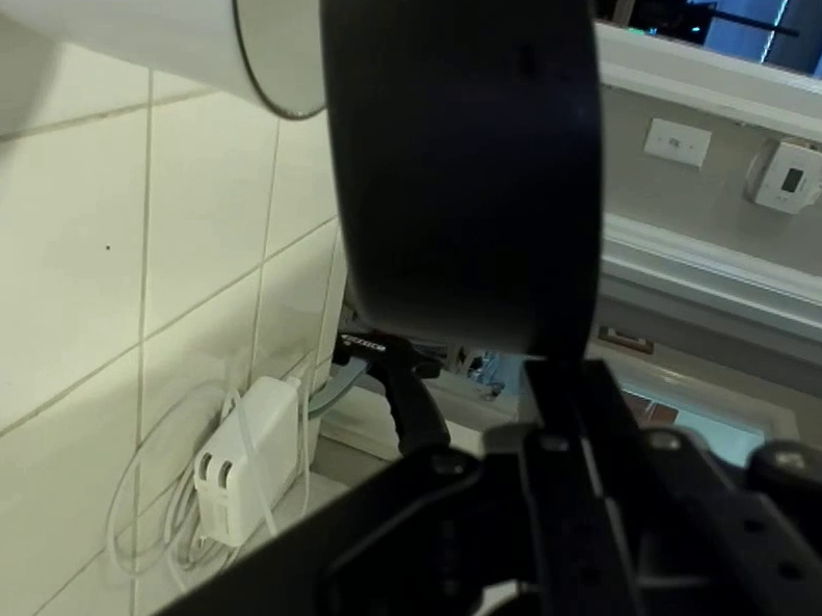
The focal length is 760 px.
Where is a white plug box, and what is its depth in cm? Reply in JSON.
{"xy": [674, 141], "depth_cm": 145.0}
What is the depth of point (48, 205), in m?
0.279
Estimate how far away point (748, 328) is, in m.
1.493
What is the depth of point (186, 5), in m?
0.164
